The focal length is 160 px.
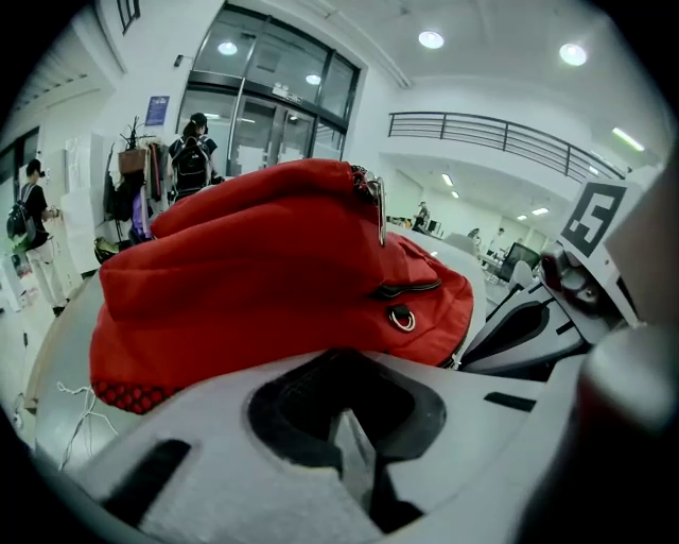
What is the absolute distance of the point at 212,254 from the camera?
0.397ft

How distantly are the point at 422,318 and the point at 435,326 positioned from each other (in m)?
0.018

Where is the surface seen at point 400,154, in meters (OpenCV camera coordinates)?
(1.641, -3.143, 3.595)

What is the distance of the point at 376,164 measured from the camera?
396.7 centimetres

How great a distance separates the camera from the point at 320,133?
2941mm

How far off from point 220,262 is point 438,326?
0.230 m

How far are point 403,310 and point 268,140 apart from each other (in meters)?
3.566

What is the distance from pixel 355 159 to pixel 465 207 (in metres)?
5.401

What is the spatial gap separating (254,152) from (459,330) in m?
3.484

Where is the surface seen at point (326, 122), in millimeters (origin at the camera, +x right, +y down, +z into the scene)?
(-296, -3368, 2848)

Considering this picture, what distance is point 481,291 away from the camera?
31.4 centimetres

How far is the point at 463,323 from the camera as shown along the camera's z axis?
16.4cm

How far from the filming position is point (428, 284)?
0.633 ft

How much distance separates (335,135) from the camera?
10.492ft

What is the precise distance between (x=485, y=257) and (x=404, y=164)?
3.605 metres

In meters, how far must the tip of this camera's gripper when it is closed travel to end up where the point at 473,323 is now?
0.222

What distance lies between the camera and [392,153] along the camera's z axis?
3.708 metres

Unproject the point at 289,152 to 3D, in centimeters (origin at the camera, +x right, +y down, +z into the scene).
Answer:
(-100.8, -239.3, 271.1)

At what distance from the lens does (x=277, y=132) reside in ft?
7.702
